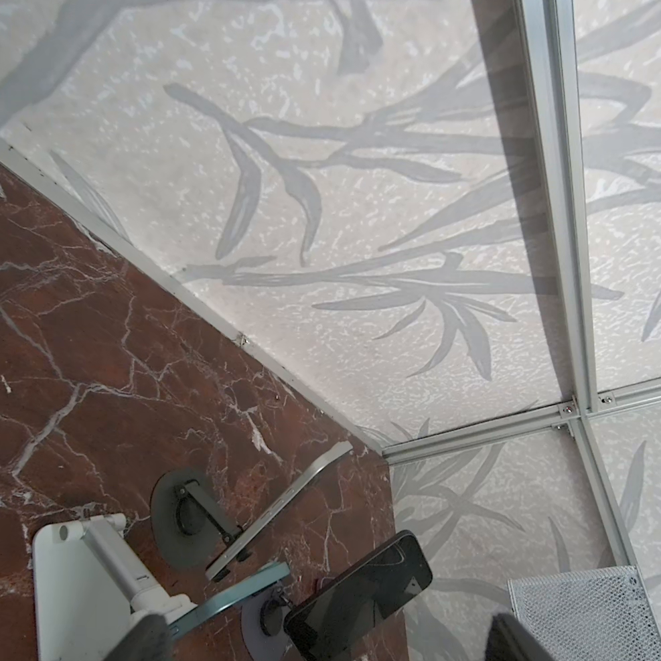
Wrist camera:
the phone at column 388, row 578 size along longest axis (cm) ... 14.6
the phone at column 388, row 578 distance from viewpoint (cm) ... 43.8
